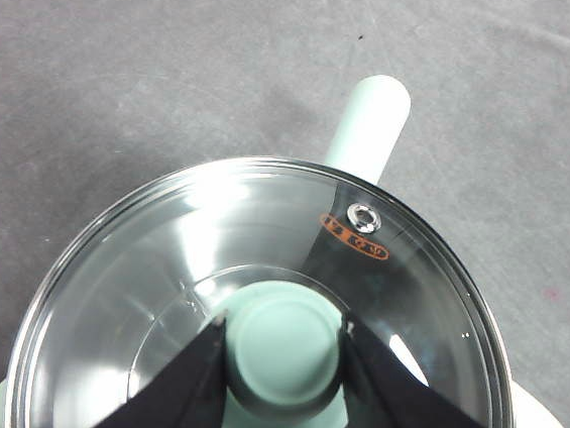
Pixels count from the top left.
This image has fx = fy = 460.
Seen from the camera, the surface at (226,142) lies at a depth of 34.9 cm.
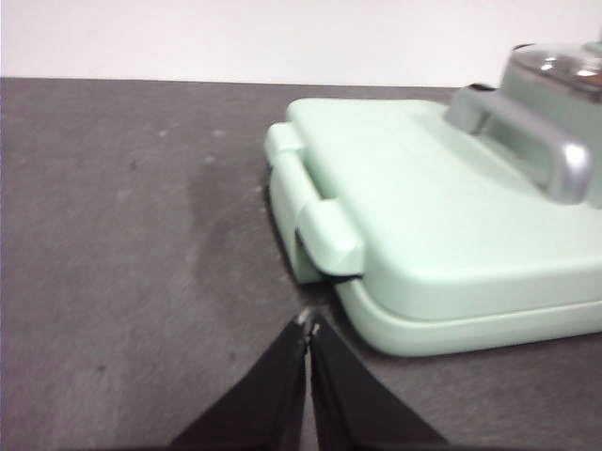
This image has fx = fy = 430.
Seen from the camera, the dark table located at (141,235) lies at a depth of 34.4 cm.
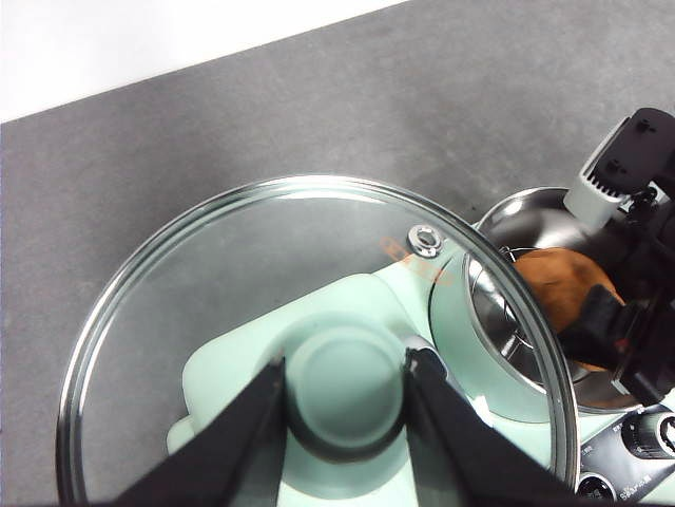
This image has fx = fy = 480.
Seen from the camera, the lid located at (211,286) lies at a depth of 43.6 cm.
